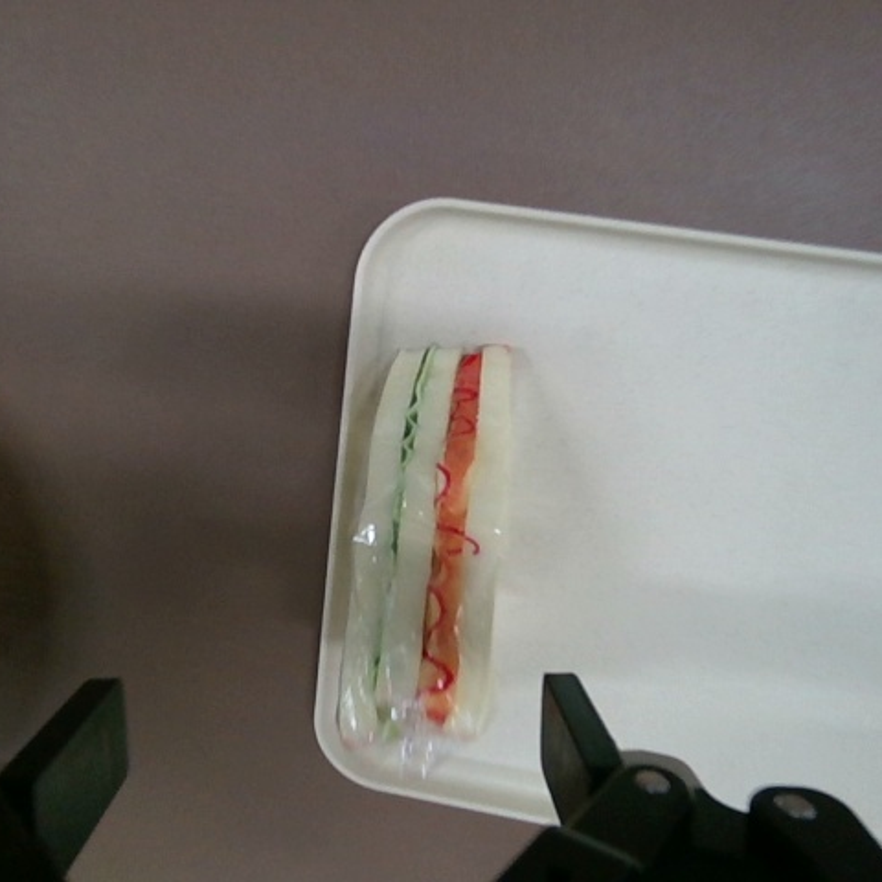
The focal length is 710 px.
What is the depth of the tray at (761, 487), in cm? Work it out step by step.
Real span ≈ 22.2 cm
Edges: (659, 751), (724, 235)
Apparent span = √((724 - 659)² + (751 - 235)²) = 520 px
Distance from the camera = focal length · real span / apparent span = 710 · 22.2 / 520 = 30.3 cm
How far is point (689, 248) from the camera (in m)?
0.27
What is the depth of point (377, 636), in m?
0.23
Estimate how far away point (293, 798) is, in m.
0.36
